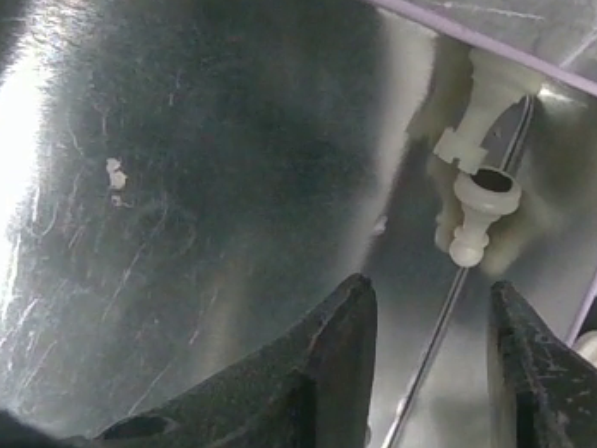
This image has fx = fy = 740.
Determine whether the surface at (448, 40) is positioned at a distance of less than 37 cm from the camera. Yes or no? Yes
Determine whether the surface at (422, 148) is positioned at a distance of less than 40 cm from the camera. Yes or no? Yes
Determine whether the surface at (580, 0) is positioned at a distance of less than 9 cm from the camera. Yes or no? No
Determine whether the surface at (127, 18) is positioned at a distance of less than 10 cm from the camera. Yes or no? No
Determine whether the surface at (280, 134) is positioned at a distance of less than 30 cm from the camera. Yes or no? Yes
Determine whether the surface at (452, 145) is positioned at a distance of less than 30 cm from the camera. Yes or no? Yes
